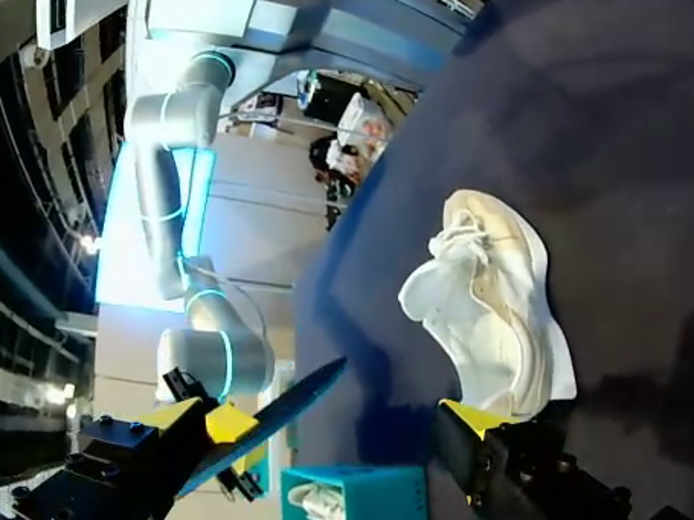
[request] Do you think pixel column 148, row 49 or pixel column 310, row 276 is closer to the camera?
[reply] Pixel column 148, row 49.
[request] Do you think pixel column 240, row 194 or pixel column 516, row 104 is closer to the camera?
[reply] Pixel column 516, row 104.
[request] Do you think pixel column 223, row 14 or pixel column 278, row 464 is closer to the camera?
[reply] Pixel column 223, row 14.
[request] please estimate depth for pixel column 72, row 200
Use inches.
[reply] Roughly 171 inches.
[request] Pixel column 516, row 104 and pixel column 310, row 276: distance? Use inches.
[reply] Roughly 33 inches.
